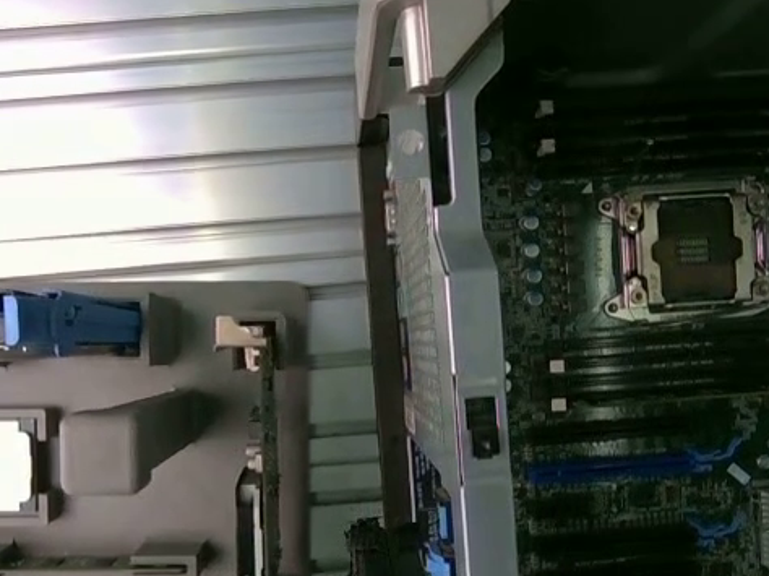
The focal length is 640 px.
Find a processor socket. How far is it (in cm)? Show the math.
Position in the image: (695, 239)
Edge pixels: (621, 255), (768, 247)
Apparent size = sqrt((768 - 621)^2 + (255 - 247)^2) = 147 px
Real size ≈ 8.2 cm
Depth = focal length * real size / apparent size = 640 * 8.2 / 147 = 35.7 cm
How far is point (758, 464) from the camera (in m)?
0.355
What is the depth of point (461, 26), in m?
0.202
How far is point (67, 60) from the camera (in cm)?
36.4
